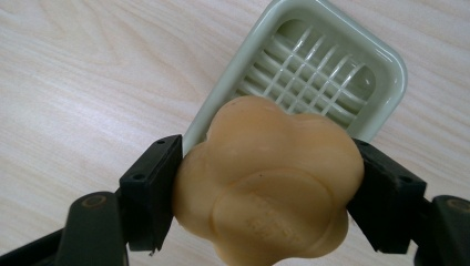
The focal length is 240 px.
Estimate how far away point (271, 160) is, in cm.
6.7
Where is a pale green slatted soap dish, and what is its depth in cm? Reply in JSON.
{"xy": [312, 63], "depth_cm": 13.9}
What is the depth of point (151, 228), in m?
0.070
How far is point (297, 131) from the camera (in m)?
0.073
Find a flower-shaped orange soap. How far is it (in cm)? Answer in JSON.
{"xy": [268, 181], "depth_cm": 6.9}
